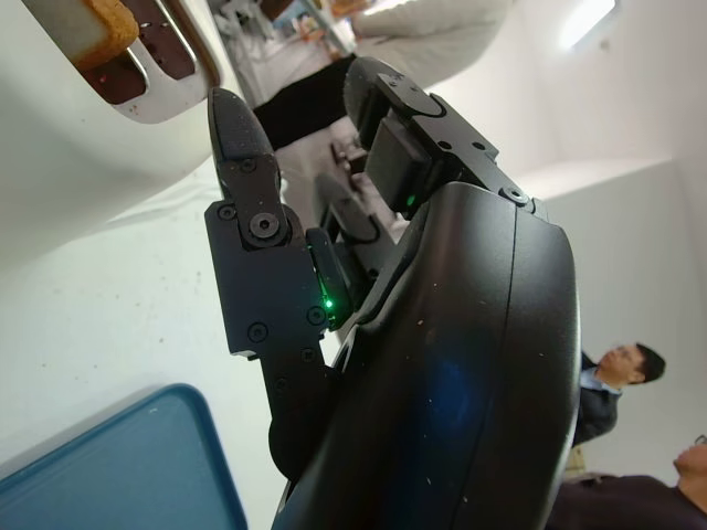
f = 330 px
What distance is the surface at (475, 284) from the camera at? Give it in centimetres. Digits only.

6.2

Which of the surface at (48, 409) or the surface at (654, 110) is the shorter distance from the camera?

surface at (48, 409)

Distance of the surface at (204, 411) from the lens? Give it in centimetres. Digits only.

27.5

Based on this photo, what's the distance between the surface at (32, 460) and the surface at (654, 110)? Give it in centimetres. Digits only.

370.0

Which would the camera see as farther away: the surface at (594, 292) or the surface at (316, 300)?

surface at (594, 292)

Give the depth of the surface at (32, 460) relative to the camera. Give it in centimetres. Digits only.

17.4

Checking: how far is the surface at (48, 409) from the surface at (316, 300)? Give it in centimetres. Digits only.

21.3

